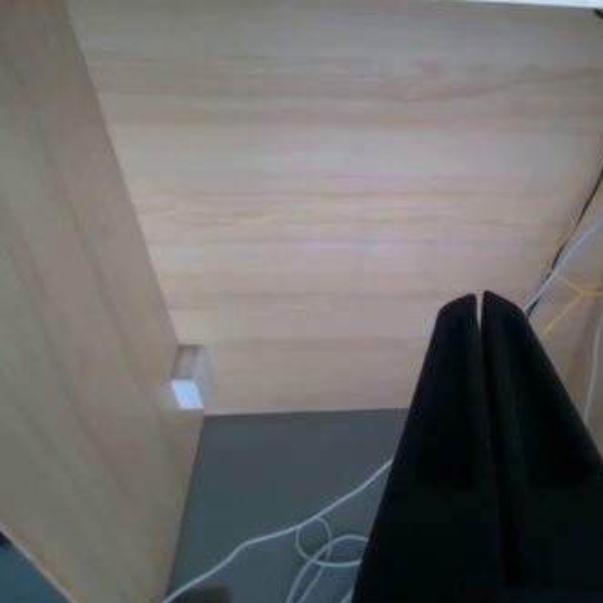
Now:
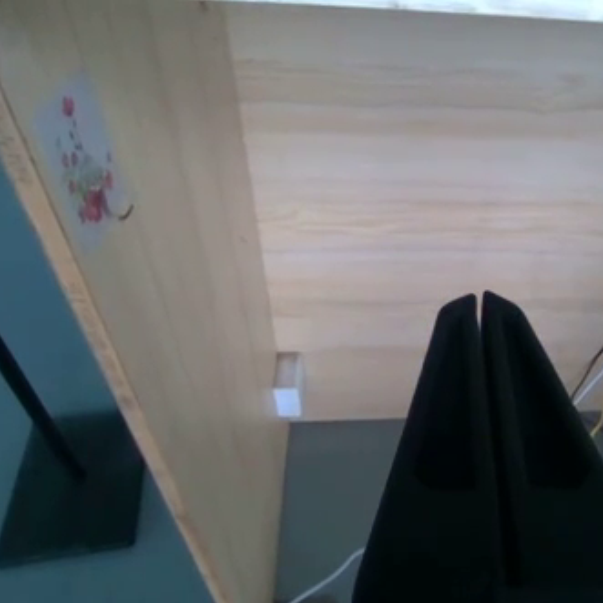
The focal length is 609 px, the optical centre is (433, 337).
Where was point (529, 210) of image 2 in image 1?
[409, 200]
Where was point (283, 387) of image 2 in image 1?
[181, 381]
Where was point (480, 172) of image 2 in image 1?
[351, 161]
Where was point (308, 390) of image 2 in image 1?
[214, 384]
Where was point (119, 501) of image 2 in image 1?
hidden
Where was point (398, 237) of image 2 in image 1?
[280, 228]
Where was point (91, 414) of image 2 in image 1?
hidden
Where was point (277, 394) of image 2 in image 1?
[176, 388]
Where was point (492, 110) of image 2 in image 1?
[353, 99]
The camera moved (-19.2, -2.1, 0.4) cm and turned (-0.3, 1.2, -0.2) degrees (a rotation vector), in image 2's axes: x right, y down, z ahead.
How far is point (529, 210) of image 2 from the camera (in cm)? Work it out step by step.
In image 1: (409, 200)
Lens distortion: small
Corrected for the turn = (409, 200) rotated by (0.3, -1.2, 0.2) degrees = (397, 196)
Disparity in x = 397 - 529 = -132 px
Pixels from centre = 397 - 433 = -36 px
Depth = (focal length * move right - pixels from centre * move ahead) / disparity = (609 * (-19.2) - (-36) * 0.4) / (-132) = (-11692.8 - (-14.4)) / (-132) = -11678.4 / (-132) = 88.5 cm
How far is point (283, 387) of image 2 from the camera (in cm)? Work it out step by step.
In image 1: (181, 381)
Lens distortion: small
Corrected for the turn = (181, 381) rotated by (0.3, -1.2, 0.2) degrees = (166, 377)
Disparity in x = 166 - 283 = -117 px
Pixels from centre = 166 - 433 = -267 px
Depth = (focal length * move right - pixels from centre * move ahead) / disparity = (609 * (-19.2) - (-267) * 0.4) / (-117) = (-11692.8 - (-106.8)) / (-117) = -11586 / (-117) = 99.0 cm
